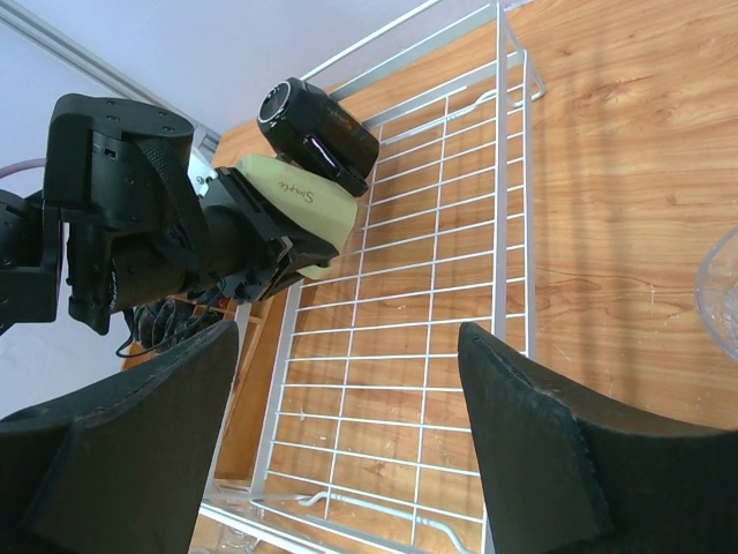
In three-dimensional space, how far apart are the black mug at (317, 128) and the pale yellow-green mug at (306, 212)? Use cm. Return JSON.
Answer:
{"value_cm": 8.6}
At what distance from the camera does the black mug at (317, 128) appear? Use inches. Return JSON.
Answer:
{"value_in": 16.8}
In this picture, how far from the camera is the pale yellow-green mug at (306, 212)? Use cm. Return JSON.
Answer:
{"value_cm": 40.4}
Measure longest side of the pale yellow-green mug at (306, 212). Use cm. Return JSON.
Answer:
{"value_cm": 11.6}
